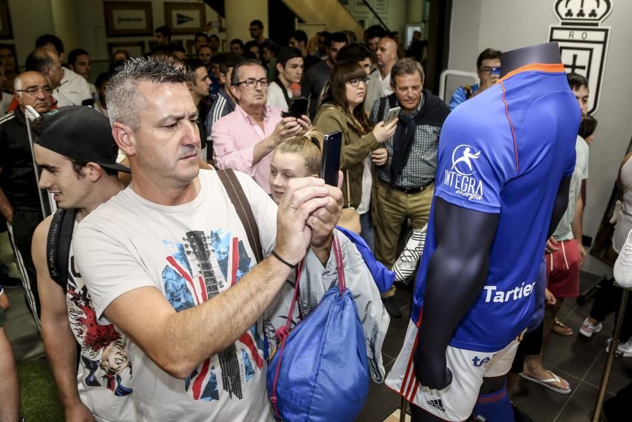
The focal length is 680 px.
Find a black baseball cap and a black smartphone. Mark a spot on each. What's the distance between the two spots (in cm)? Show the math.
Black baseball cap: at (80, 136), depth ≈ 184.0 cm
Black smartphone: at (331, 157), depth ≈ 148.1 cm
Offset in the image plane ≈ 67.8 cm
Depth offset = 184.0 - 148.1 = 35.9 cm
Total distance = √(offset in the image plane² + depth offset²) = √(67.8² + 35.9²) = 76.7 cm
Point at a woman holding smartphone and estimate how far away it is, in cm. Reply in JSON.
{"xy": [354, 137], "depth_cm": 327.4}
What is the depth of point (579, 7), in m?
3.753
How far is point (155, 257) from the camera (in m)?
1.523
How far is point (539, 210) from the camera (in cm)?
175.6
